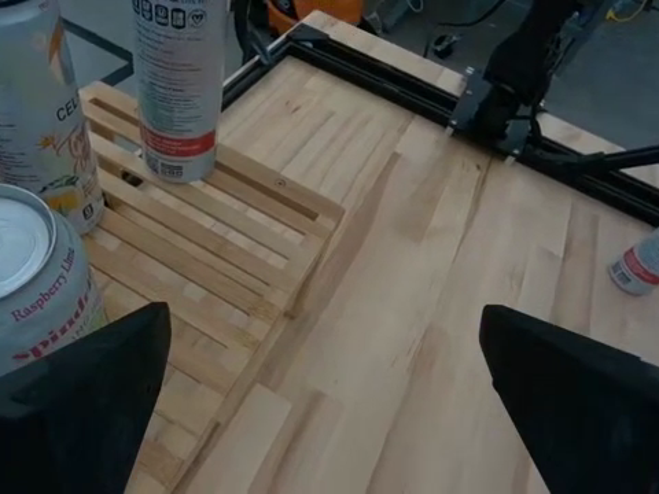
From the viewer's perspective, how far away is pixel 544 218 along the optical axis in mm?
682

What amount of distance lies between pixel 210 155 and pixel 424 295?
1.044 feet

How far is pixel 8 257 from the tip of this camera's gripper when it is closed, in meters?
0.117

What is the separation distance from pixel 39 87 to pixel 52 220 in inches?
3.26

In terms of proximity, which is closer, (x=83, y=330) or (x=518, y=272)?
(x=83, y=330)

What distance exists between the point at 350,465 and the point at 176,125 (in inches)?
13.00

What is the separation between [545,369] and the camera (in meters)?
0.087

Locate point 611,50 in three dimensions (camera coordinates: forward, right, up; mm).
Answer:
(3152, 1899, 1332)

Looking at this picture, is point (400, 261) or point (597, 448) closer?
point (597, 448)

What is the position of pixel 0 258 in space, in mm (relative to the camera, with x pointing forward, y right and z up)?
(142, -112, -4)

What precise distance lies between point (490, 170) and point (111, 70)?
6.182 feet

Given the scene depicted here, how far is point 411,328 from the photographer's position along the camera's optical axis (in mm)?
513

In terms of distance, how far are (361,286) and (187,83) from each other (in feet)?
1.060

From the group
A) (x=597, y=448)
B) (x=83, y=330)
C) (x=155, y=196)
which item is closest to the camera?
(x=597, y=448)

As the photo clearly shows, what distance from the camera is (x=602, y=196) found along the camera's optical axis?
2.410 feet

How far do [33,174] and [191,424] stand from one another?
6.39 inches

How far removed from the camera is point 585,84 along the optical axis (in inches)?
109.60

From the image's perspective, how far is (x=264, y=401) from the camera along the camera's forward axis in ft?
1.386

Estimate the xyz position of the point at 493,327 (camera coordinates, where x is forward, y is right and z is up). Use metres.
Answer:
(0.105, 0.038, -0.019)

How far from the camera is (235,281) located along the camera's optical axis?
297 millimetres

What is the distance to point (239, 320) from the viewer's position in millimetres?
283

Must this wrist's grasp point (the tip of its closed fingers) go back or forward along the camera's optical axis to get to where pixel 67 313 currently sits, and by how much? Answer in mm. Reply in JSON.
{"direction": "forward", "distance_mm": 50}

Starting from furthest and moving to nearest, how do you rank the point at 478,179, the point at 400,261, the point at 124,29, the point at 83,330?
the point at 124,29
the point at 478,179
the point at 400,261
the point at 83,330

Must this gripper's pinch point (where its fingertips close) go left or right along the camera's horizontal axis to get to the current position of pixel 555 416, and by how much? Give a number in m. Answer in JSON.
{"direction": "right", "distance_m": 0.041}

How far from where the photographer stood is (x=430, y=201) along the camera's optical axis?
64.6 centimetres

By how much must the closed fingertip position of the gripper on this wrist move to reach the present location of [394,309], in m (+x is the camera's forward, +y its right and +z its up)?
(0.413, 0.073, -0.052)

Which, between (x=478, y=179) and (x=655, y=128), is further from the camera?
(x=655, y=128)
